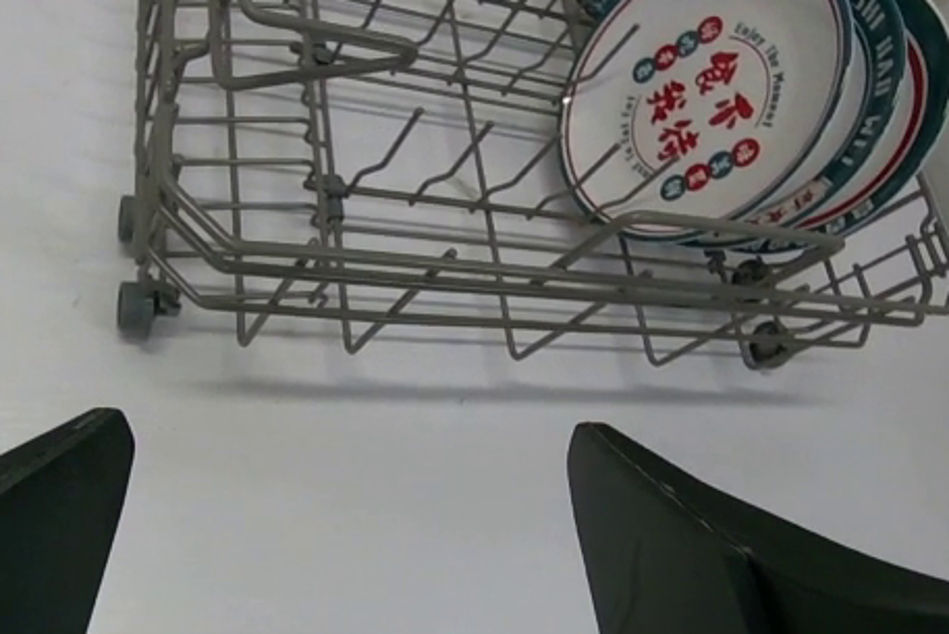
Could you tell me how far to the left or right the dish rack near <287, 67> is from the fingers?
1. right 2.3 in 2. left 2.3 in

2

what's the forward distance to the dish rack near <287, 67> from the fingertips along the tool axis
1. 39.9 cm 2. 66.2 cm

1

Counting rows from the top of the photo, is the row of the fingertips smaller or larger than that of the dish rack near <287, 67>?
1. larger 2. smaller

1

